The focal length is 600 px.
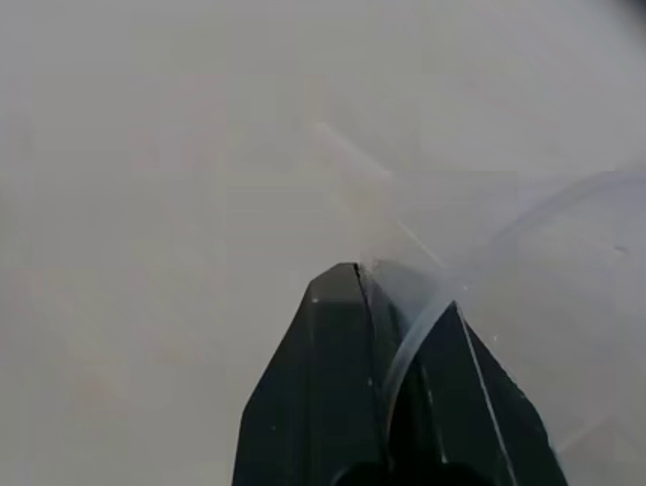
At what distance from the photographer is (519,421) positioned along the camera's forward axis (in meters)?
0.061

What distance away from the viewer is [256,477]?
0.187 ft

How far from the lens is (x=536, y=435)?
61 mm

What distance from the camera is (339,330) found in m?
0.070

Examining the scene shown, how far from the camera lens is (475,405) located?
0.062 m

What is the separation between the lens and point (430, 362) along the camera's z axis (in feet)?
0.214

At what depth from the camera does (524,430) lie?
0.061 m

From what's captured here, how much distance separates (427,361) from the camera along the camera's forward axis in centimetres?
6.5

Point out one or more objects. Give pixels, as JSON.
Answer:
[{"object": "clear funnel", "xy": [566, 297]}]
